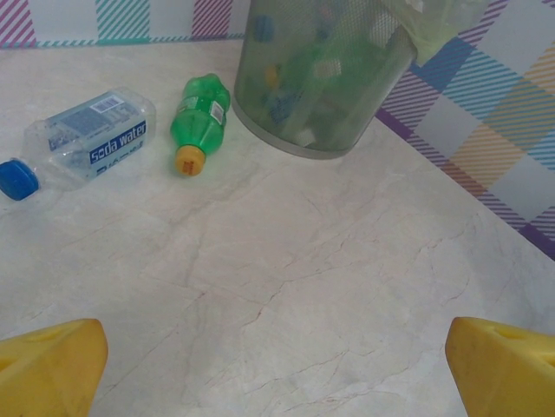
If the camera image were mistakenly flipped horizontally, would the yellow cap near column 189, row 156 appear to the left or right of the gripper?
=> right
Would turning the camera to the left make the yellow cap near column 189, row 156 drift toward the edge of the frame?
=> no
